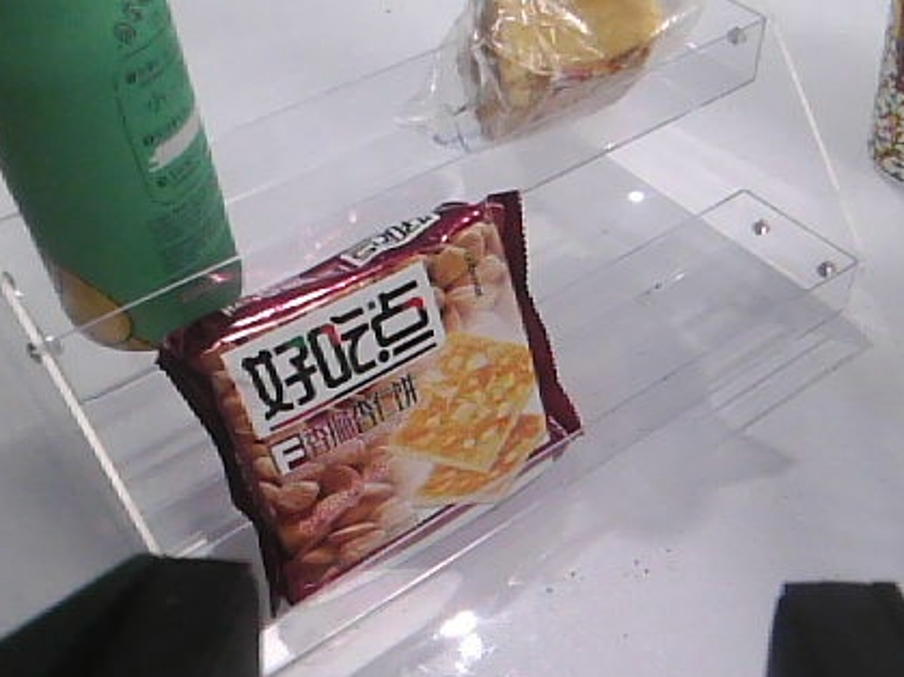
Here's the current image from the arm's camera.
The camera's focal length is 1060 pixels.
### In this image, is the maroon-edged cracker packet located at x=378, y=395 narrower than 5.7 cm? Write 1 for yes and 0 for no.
0

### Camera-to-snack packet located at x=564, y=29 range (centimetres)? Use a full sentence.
The image puts the snack packet located at x=564, y=29 at a depth of 41.8 cm.

